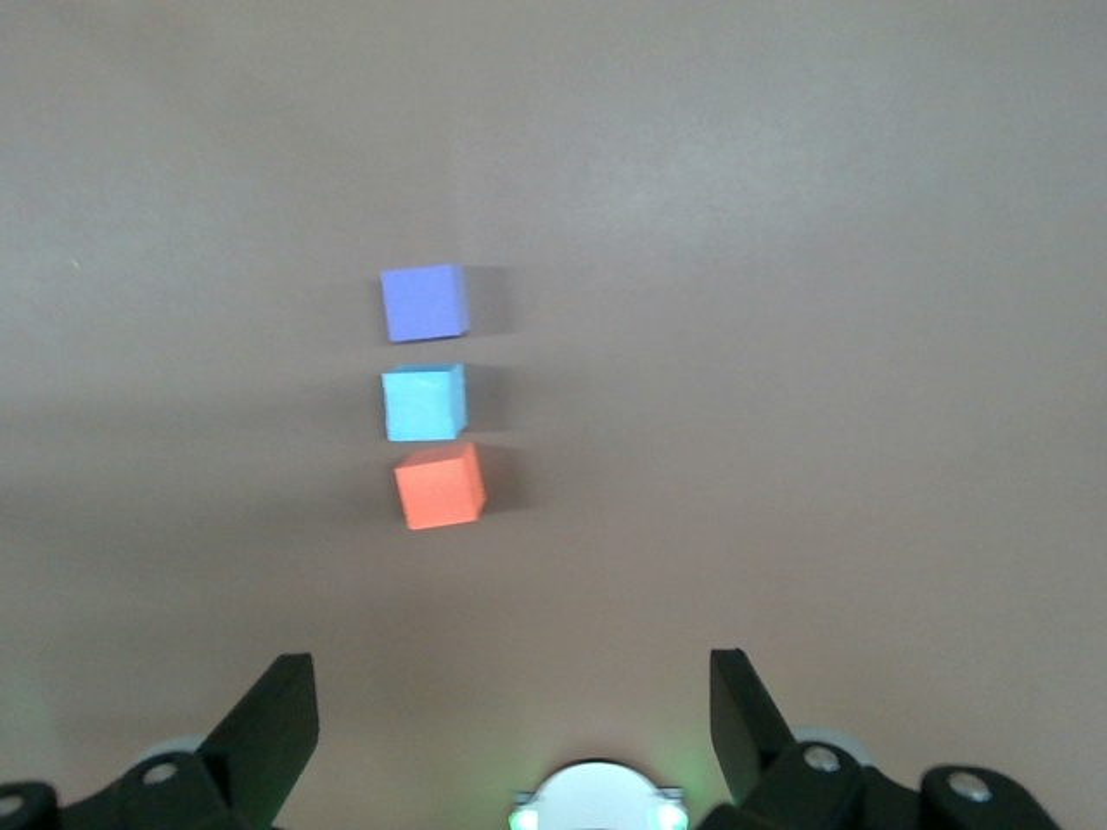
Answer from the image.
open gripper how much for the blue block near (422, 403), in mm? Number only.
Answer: 72
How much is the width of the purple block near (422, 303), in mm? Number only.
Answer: 69
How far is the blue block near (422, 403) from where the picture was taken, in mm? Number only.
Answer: 581
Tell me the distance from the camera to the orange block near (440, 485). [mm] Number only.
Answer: 606
